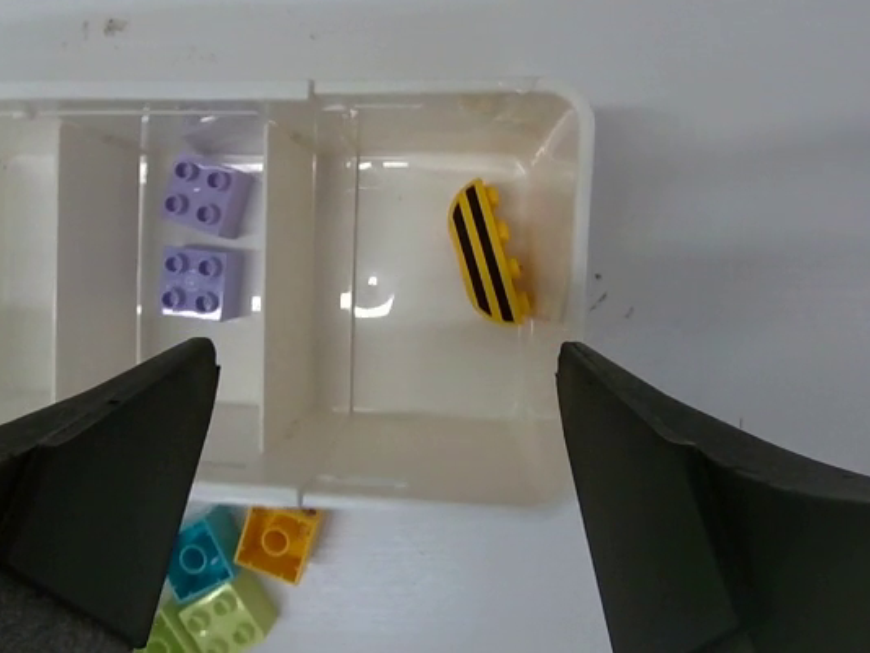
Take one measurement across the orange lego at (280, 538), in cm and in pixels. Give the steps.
Actual size ≈ 3.3 cm
Edges: (245, 525), (311, 550)
Apparent size = √((311 - 245)² + (550 - 525)²) = 71 px
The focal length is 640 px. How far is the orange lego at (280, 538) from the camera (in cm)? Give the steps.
Depth = focal length × actual size / apparent size = 640 × 3.3 / 71 = 29.7 cm
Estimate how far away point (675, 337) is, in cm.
28.6
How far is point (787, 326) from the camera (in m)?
0.280
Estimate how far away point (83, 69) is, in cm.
32.0
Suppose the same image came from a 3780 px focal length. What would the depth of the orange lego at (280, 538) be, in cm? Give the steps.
Depth = focal length × actual size / apparent size = 3780 × 3.3 / 71 = 175.7 cm
